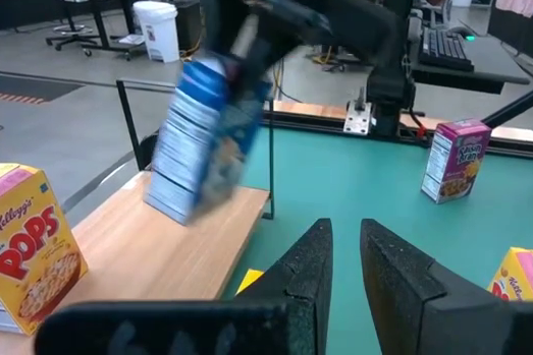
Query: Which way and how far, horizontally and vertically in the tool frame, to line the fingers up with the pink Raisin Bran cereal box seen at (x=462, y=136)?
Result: To line the gripper up with the pink Raisin Bran cereal box seen at (x=462, y=136) in its own frame, it should move 0.195 m right and 0.053 m down.
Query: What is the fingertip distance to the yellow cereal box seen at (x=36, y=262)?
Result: The straight-line distance between the gripper tips and the yellow cereal box seen at (x=36, y=262) is 0.291 m.
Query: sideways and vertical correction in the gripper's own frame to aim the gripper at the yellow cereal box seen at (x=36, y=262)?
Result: The sideways and vertical offset from the gripper's axis to the yellow cereal box seen at (x=36, y=262) is 0.240 m left and 0.103 m down.
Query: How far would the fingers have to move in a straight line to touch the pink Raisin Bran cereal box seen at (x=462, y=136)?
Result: The pink Raisin Bran cereal box seen at (x=462, y=136) sits 0.414 m from the gripper's fingertips.
